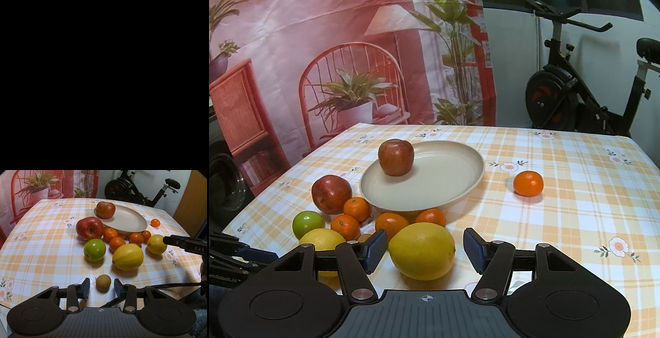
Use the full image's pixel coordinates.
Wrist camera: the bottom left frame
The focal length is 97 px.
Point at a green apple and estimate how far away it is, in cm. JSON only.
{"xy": [94, 250], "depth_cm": 18.1}
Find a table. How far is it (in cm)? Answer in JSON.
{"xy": [39, 250], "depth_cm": 21.0}
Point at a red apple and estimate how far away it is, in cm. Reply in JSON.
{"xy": [89, 228], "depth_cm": 21.3}
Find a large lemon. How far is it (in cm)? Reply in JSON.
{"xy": [127, 257], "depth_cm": 16.9}
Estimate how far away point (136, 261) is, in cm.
17.2
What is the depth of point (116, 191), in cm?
119.0
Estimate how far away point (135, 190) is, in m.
1.024
